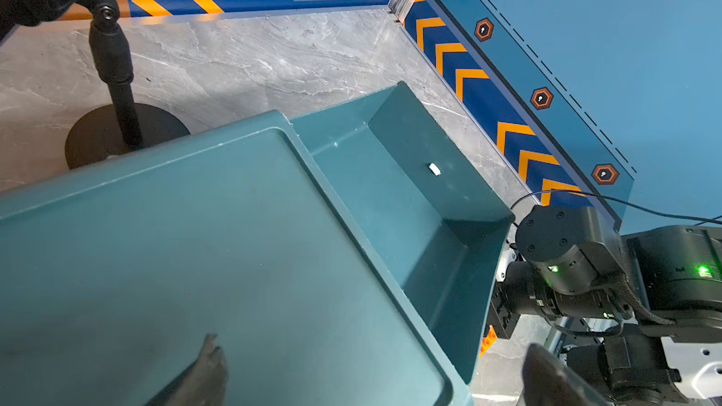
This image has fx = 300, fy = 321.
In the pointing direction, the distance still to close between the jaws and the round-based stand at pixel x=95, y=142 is 0.242 meters.
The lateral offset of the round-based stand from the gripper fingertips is 0.295 meters left.
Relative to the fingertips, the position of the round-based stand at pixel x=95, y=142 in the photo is higher.
